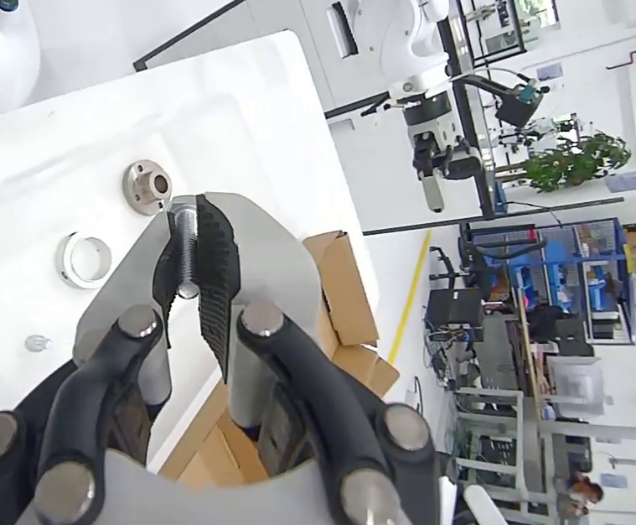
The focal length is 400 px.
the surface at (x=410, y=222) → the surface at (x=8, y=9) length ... 104.1 centimetres.
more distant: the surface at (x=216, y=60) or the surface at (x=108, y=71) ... The surface at (x=108, y=71).
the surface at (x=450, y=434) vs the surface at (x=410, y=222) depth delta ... 297.7 centimetres.
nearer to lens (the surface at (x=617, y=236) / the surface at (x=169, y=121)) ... The surface at (x=169, y=121).
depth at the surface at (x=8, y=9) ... 50.5 centimetres.
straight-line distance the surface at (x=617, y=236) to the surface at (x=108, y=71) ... 527.5 centimetres.
